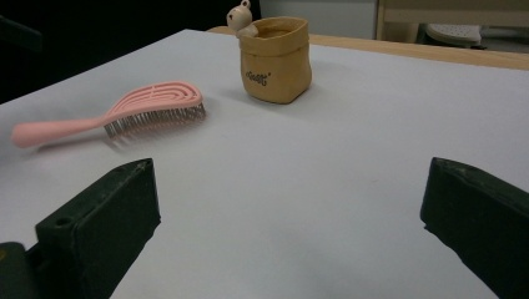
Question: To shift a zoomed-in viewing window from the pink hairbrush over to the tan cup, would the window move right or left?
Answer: right

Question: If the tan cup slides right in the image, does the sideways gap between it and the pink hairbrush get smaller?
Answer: no

